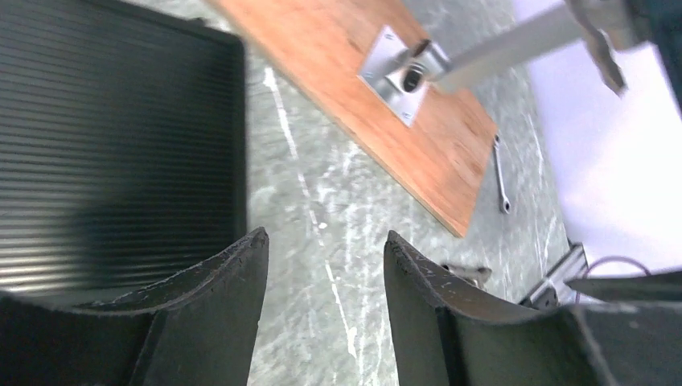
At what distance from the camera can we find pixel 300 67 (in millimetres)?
369

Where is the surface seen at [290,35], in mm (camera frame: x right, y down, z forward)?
(-52, -169, 367)

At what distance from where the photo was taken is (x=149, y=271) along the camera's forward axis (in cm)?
22.2

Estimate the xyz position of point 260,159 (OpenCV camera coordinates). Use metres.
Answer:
(-0.079, -0.035, 0.346)

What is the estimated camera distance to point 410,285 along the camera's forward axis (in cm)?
9.1

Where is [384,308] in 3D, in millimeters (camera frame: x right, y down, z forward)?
(54, 137, 420)

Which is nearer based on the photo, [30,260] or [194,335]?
[194,335]

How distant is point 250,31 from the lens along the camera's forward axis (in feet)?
1.12

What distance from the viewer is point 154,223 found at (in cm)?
22.7

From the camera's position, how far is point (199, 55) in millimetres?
256

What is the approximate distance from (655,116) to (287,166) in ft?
2.25

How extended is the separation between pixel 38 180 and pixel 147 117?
7.1cm

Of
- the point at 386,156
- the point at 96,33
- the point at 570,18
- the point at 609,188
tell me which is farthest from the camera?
the point at 609,188

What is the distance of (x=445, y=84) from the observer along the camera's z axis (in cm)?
41.8

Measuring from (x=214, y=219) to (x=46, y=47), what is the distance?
0.14 metres

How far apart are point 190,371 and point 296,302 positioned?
289 millimetres

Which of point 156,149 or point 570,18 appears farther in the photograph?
point 570,18

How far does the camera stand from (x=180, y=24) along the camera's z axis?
9.84 inches

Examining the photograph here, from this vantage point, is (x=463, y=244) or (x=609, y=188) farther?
(x=609, y=188)

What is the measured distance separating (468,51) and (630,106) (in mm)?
469

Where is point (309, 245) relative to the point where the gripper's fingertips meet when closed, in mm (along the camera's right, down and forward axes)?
(-27, 36, 219)

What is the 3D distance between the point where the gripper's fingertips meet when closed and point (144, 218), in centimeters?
14.3

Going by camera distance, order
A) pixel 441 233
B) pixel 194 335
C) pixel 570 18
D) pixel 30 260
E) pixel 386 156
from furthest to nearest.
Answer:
pixel 441 233
pixel 386 156
pixel 570 18
pixel 30 260
pixel 194 335

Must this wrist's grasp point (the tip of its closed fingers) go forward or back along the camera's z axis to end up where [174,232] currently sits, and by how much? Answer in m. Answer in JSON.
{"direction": "forward", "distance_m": 0.084}

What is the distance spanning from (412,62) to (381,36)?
69mm

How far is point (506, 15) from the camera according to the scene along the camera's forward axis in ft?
2.29

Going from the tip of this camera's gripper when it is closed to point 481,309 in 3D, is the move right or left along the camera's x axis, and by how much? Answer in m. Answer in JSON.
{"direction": "right", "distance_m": 0.034}
